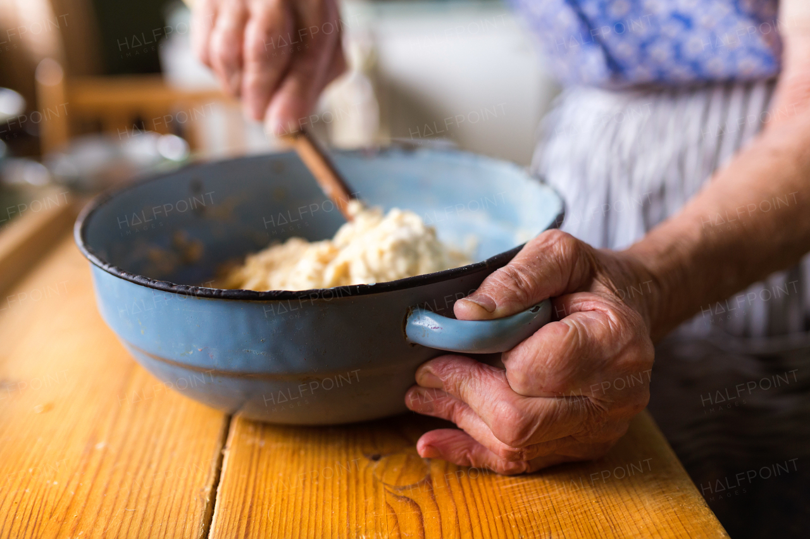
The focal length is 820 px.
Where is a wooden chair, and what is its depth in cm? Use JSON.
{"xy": [130, 109], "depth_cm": 150.1}
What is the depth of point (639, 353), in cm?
46.6
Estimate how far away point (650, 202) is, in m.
0.803
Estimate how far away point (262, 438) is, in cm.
53.1
